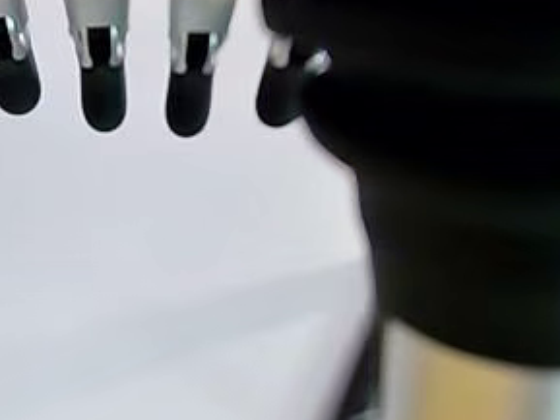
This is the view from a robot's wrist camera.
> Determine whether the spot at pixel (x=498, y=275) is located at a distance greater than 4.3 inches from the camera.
no
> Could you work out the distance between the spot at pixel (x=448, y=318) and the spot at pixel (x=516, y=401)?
0.6 inches
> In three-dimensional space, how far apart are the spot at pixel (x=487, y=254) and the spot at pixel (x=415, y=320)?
0.6 inches
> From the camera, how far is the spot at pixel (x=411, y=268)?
2.9 inches
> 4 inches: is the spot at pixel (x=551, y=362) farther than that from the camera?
no
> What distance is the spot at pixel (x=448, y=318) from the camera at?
3.0 inches
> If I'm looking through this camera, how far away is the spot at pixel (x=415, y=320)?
3.1 inches
